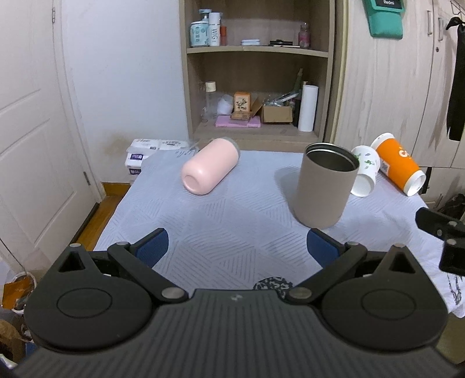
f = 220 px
For the orange cup located at (400, 164) to end up at the pink cup located at (209, 165), does it shift right or left?
Answer: left
what's the camera-frame offset from the pale blue-white patterned cloth located at (232, 220) to the taupe metal-lined cup located at (324, 186) (left/right, up/down, forward/back)? Measure in centimetres. Count left and down and forward as positive.
Answer: (-10.9, -5.0, -5.8)
Is the pink cup located at (209, 165) less than 14 centimeters wide? Answer yes or no.
Answer: Yes.
